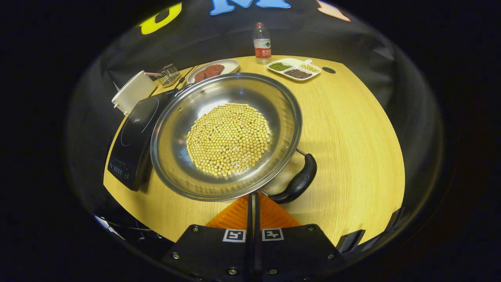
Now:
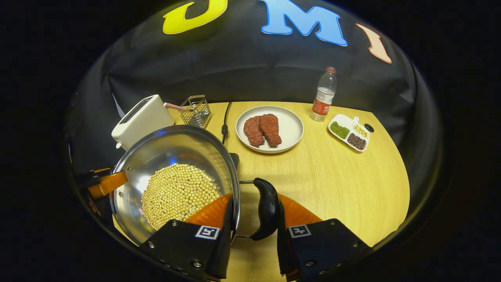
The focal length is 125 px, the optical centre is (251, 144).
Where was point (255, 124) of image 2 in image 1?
[202, 72]
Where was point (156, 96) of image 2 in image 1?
[141, 72]
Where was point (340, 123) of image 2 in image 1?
[285, 63]
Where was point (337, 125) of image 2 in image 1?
[281, 64]
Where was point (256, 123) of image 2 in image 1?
[203, 71]
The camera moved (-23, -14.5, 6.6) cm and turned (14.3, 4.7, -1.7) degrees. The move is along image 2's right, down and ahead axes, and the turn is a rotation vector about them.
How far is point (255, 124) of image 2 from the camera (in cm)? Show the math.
In image 1: (202, 72)
Lens distortion: too large to triangulate
Depth: about 37.8 cm
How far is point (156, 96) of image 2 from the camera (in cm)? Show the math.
In image 1: (141, 72)
Lens distortion: too large to triangulate
Depth: about 29.0 cm
